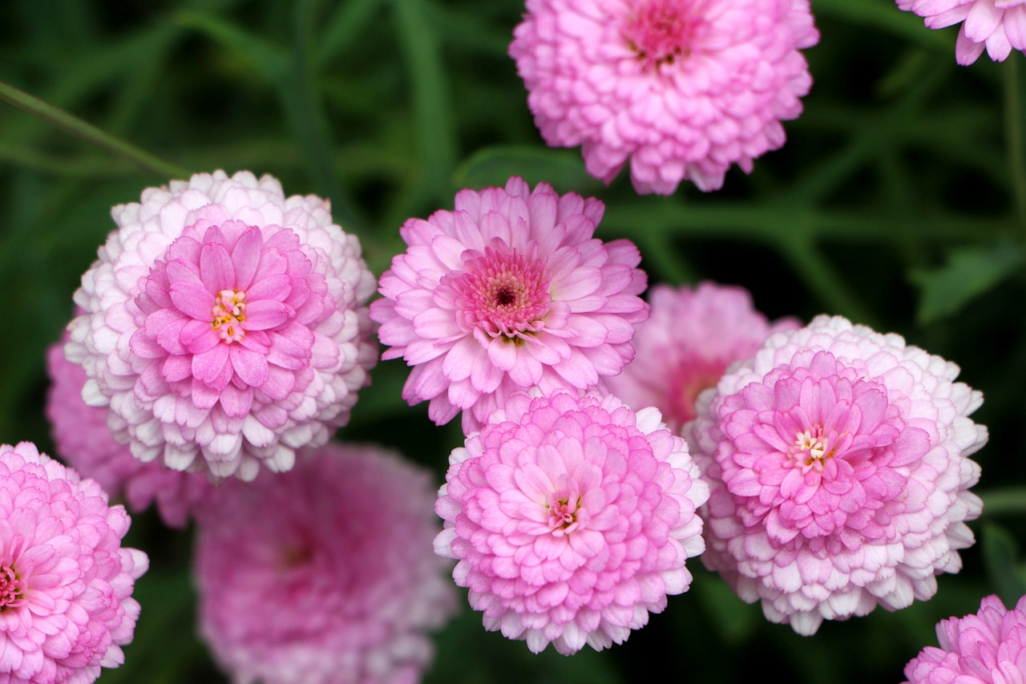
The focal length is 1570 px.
Q1. What's the z-distance of the green leaf at (526,167) from the camera?
a. 62.9 cm b. 23.7 cm c. 38.6 cm
A1. b.

Q2. Which is more close to camera, the dark pink flower center at (504,293) or the surface at (517,119)?
a. the dark pink flower center at (504,293) b. the surface at (517,119)
A2. a.

Q3. Please tell me the depth of the surface at (615,580) as seen from the camera.
a. 18.9 cm b. 27.8 cm
A3. a.

Q4. The surface at (607,350) is how far from the camera?
a. 20.2 cm b. 37.8 cm
A4. a.

Q5. Estimate the distance from the camera to the surface at (764,471).
a. 19.6 cm b. 5.6 cm c. 10.5 cm
A5. a.

